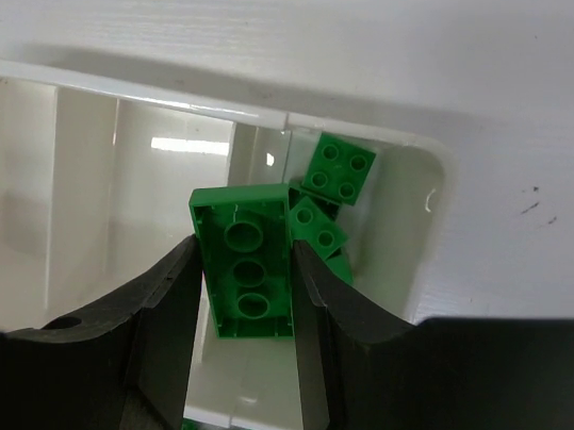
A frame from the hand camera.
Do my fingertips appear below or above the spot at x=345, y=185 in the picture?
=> below
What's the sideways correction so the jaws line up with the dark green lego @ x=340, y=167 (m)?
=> right by 0.047 metres
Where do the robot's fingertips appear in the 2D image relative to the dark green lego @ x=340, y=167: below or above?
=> below
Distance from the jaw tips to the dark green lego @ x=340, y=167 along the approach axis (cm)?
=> 7.7 centimetres
